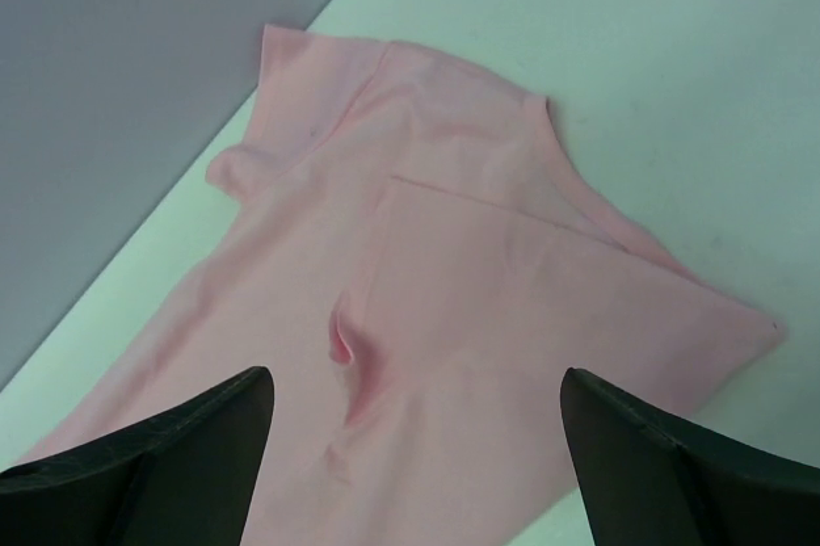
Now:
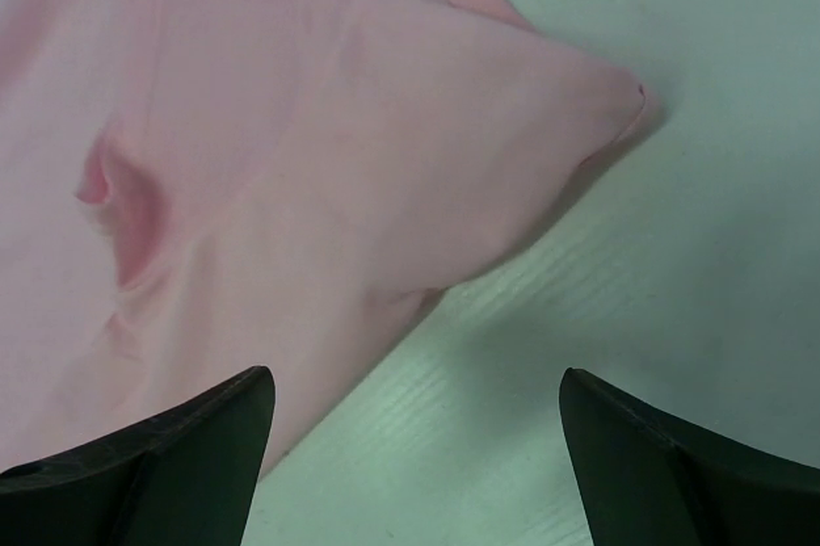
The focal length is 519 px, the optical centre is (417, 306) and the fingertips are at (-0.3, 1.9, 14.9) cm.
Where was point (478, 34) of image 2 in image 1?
[652, 277]
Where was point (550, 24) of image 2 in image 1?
[707, 277]
